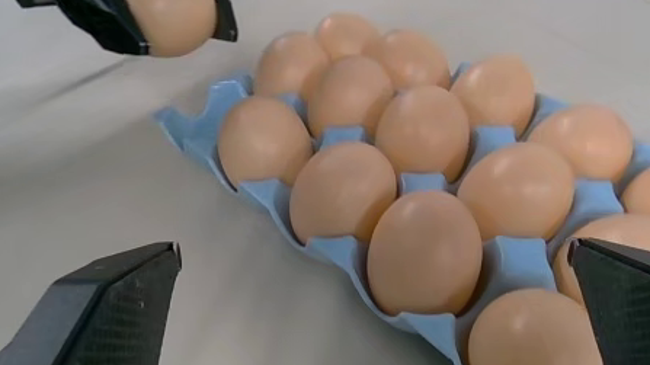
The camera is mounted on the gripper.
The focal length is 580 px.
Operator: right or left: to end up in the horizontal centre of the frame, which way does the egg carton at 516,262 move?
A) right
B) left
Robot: B
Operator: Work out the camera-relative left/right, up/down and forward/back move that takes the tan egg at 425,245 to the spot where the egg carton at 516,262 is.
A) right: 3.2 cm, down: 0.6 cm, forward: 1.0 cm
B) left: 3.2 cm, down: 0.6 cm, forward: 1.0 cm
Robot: A
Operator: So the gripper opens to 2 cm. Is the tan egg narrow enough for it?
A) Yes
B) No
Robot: B
